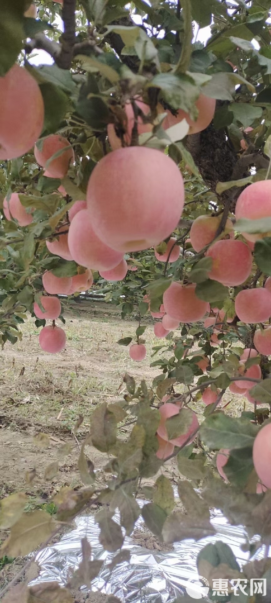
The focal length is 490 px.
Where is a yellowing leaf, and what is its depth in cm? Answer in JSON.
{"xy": [164, 494], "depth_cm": 60.3}
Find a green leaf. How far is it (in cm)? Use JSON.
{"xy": [227, 431], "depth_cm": 57.4}
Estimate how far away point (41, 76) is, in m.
0.45
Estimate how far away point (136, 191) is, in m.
0.42
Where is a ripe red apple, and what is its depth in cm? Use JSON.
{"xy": [135, 198], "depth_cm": 42.1}
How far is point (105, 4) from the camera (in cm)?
56.2
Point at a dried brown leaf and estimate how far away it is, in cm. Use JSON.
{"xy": [103, 429], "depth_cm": 60.8}
